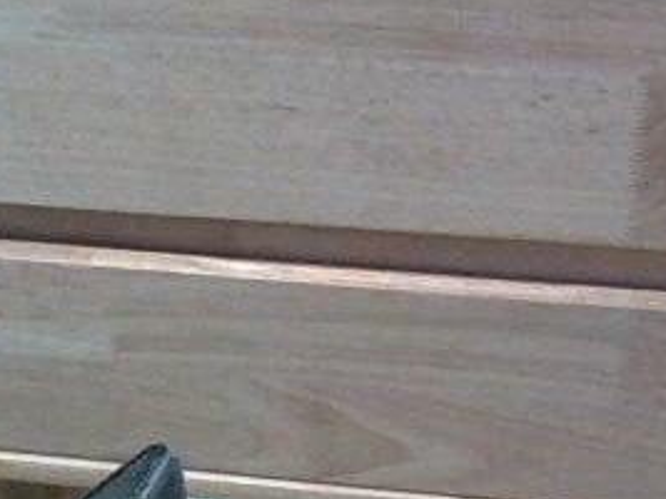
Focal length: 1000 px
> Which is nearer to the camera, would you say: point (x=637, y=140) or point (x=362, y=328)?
point (x=637, y=140)
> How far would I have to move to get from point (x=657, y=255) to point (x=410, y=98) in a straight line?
13.1 cm
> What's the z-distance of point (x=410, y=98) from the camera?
41.7 cm
